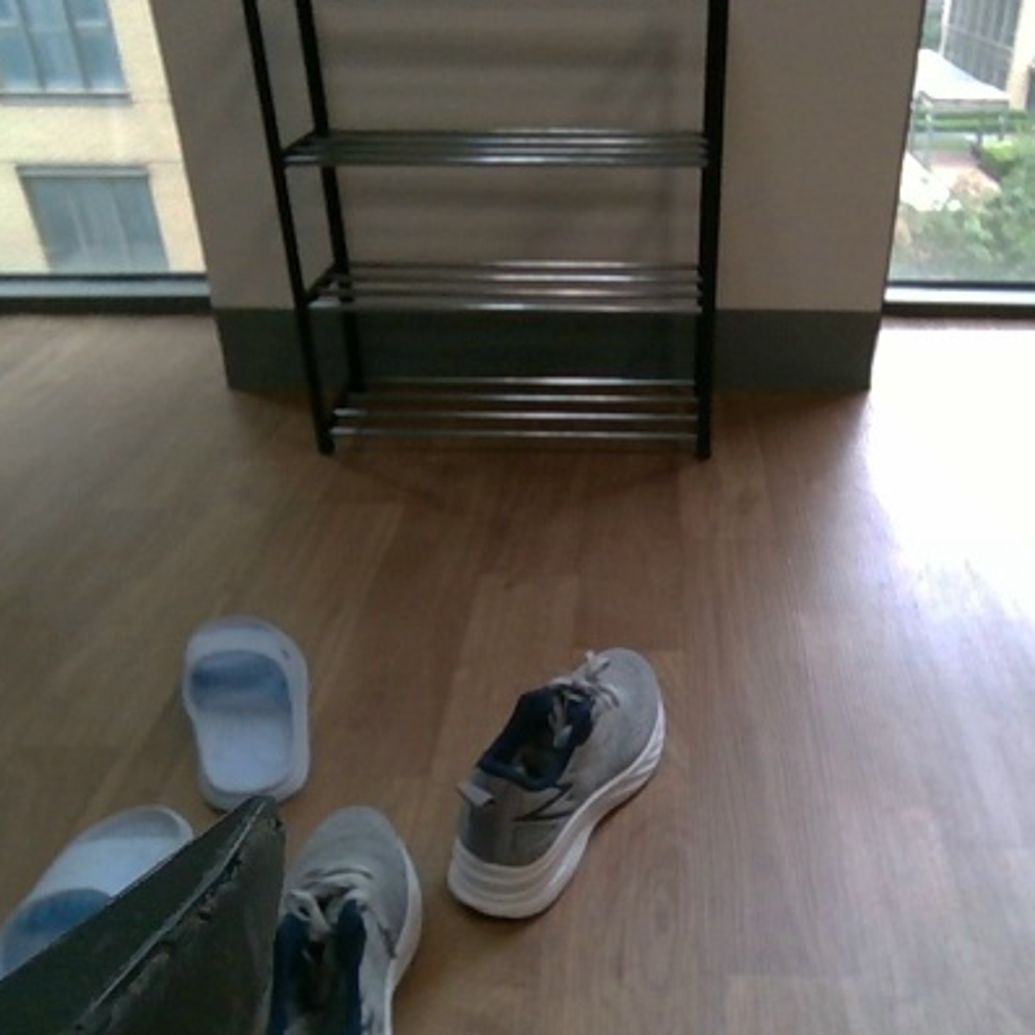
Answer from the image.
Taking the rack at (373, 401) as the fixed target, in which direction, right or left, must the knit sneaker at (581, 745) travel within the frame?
Left.
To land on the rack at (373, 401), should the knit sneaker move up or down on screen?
Up.
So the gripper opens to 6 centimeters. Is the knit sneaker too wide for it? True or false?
True.
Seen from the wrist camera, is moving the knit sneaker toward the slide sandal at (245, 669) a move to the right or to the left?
Left.
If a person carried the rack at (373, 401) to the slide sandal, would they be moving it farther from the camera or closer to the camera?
Closer.
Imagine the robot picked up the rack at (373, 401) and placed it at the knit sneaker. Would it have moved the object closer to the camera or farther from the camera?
Closer.
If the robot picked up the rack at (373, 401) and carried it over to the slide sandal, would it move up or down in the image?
Down.
